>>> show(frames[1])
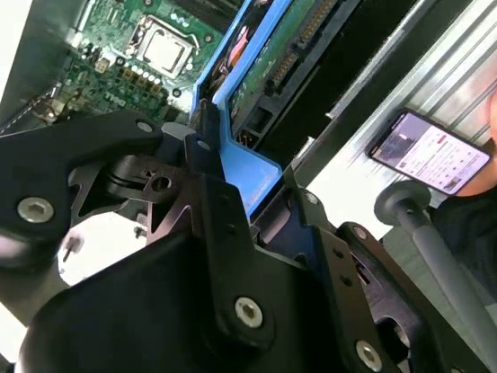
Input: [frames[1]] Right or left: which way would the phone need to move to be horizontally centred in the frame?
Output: left
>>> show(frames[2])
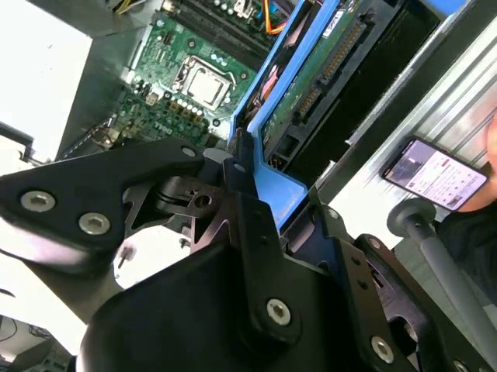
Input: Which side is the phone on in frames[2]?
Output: right
